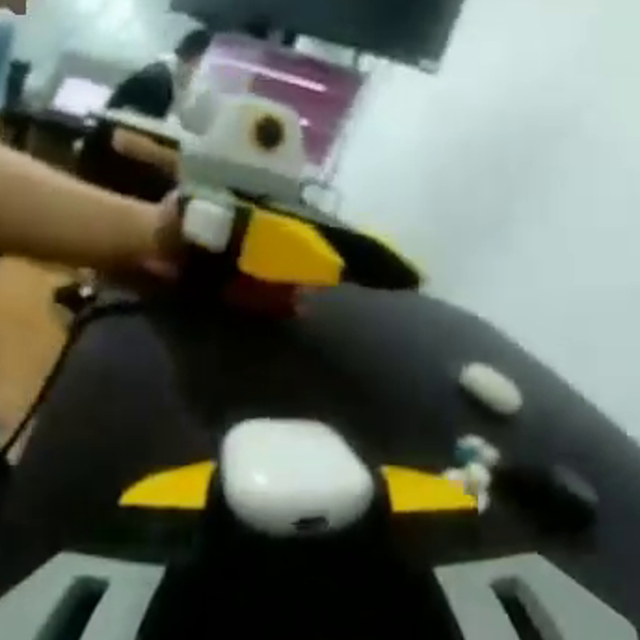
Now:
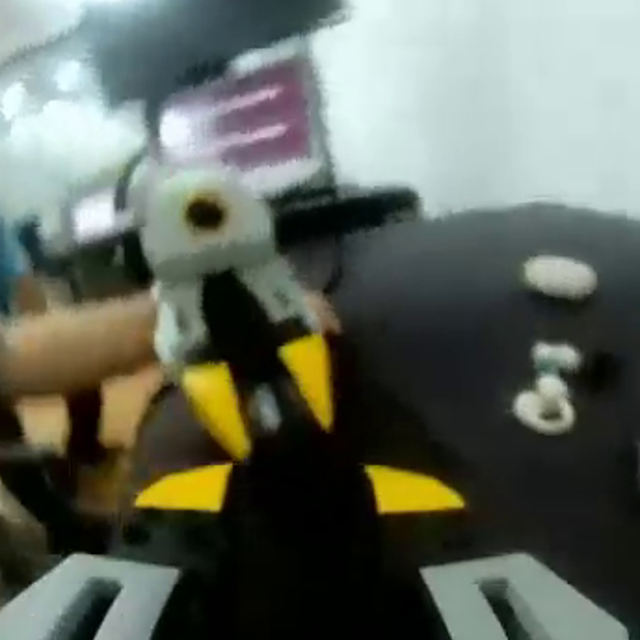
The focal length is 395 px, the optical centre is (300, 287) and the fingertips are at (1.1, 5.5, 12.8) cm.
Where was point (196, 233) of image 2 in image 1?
[252, 146]
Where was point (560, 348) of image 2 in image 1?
[485, 444]
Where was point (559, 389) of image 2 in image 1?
[481, 477]
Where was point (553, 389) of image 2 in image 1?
[477, 475]
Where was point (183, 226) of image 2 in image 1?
[246, 132]
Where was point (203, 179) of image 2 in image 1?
[273, 105]
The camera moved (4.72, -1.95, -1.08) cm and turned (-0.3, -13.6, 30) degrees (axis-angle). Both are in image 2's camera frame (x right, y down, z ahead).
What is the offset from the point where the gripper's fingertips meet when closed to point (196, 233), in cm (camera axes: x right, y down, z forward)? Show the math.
Same point in image 1: (252, 146)
Lens distortion: small
With the camera's turn undone = (252, 146) rotated by (0.3, 13.6, -30) degrees = (278, 165)
Shift in x = 278 - 196 = 82 px
Pixels from centre = 278 - 300 = -22 px
Depth = (focal length · move right - pixels from centre · move ahead) / shift = (395 · 4.72 - (-22) · (-1.08)) / 82 = (1864.4 - 23.76) / 82 = 1840.64 / 82 = 22.4 cm
Right of the camera ≈ -6.1 cm
Down from the camera ≈ -3.2 cm
Offset = (right, down, depth) - fingertips = (-6.1, -3.2, 22.4) - (1.1, 5.5, 12.8) = (-7.2, -8.7, 9.6) cm
Between the fingers? no
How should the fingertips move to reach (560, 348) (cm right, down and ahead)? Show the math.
Same point in image 1: (485, 444)
Lens distortion: large, but it mostly cancels out here
With the camera's turn undone = (485, 444) rotated by (0.3, 13.6, -30) degrees = (680, 309)
Shift in x = 680 - 560 = 120 px
Pixels from centre = 680 - 300 = 380 px
Depth = (focal length · move right - pixels from centre · move ahead) / shift = (395 · 4.72 - 380 · (-1.08)) / 120 = (1864.4 - (-410.4)) / 120 = 2274.8 / 120 = 19.0 cm
Right of the camera ≈ 15.0 cm
Down from the camera ≈ 3.5 cm
Offset = (right, down, depth) - fingertips = (15.0, 3.5, 19.0) - (1.1, 5.5, 12.8) = (13.9, -2.0, 6.2) cm
Between the fingers? no
